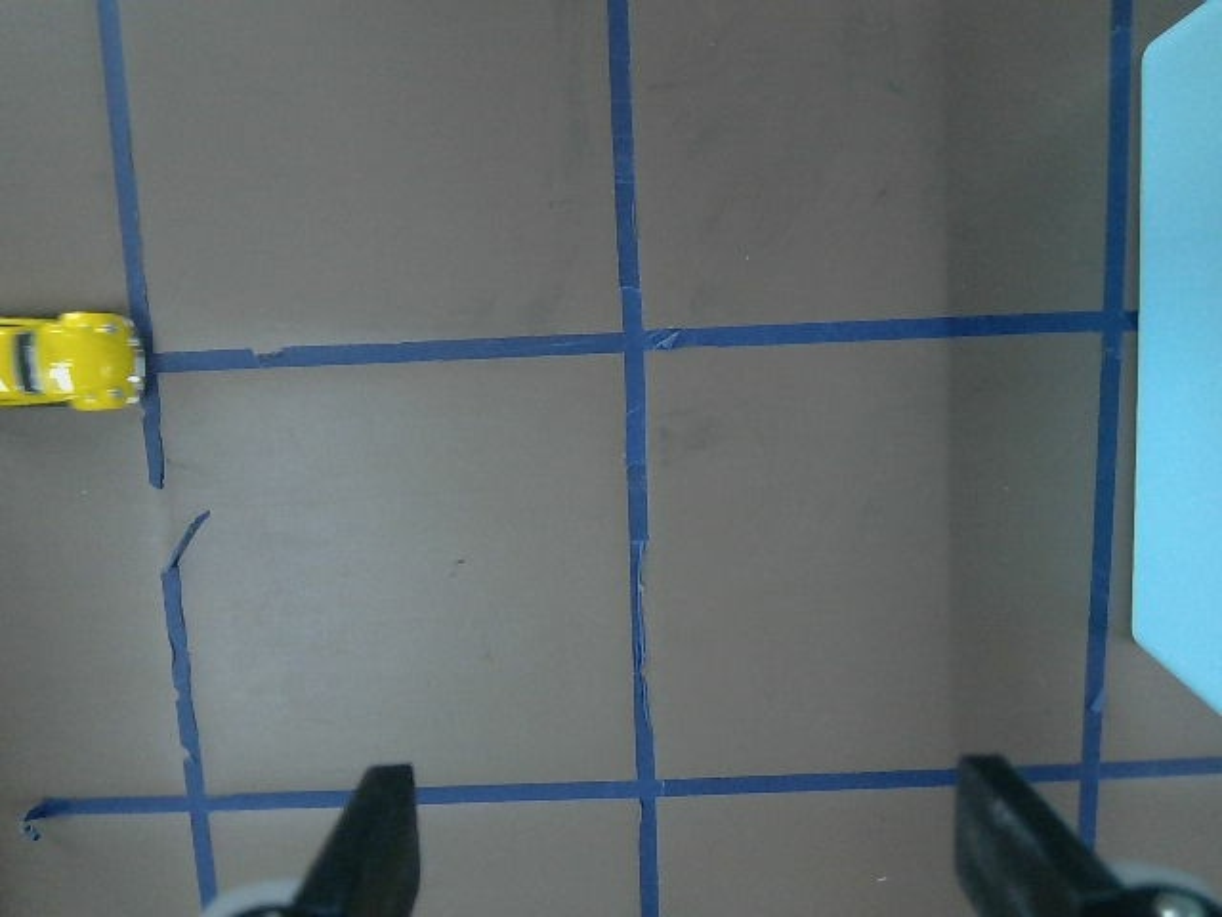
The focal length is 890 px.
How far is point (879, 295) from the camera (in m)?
0.44
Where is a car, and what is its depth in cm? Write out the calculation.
Pixel: (79, 358)
Opposite edges: (72, 312), (72, 407)
Apparent size = 407 - 312 = 95 px
Physical size ≈ 4.6 cm
Depth = focal length × physical size / apparent size = 890 × 4.6 / 95 = 43.1 cm
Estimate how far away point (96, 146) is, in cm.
43.2
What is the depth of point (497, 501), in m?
0.46
